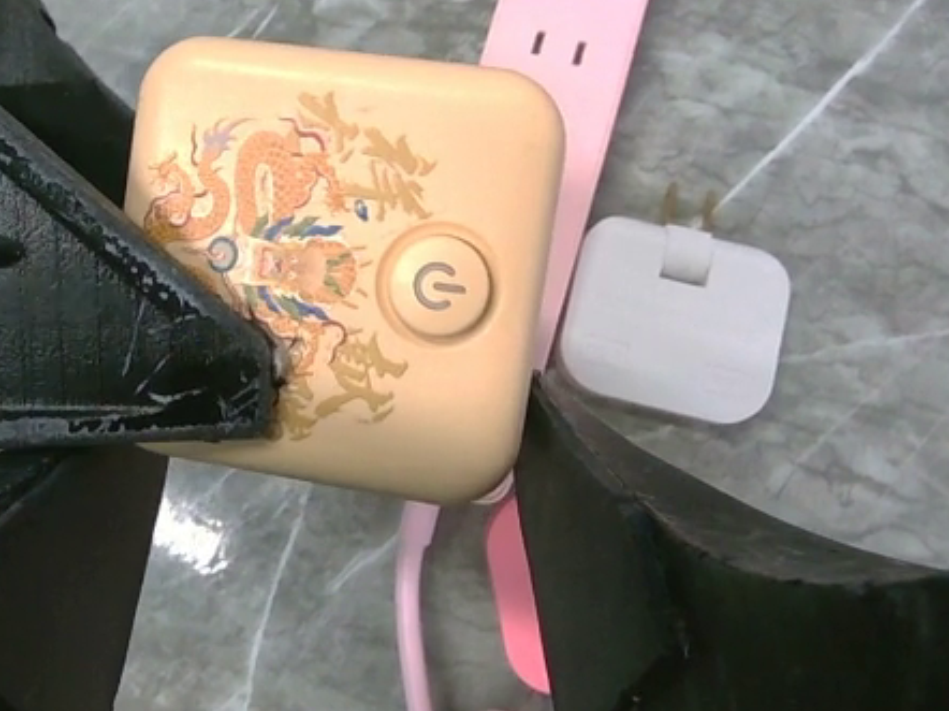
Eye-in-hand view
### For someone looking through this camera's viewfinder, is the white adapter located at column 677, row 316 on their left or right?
right

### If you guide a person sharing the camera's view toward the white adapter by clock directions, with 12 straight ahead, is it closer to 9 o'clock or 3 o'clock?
3 o'clock

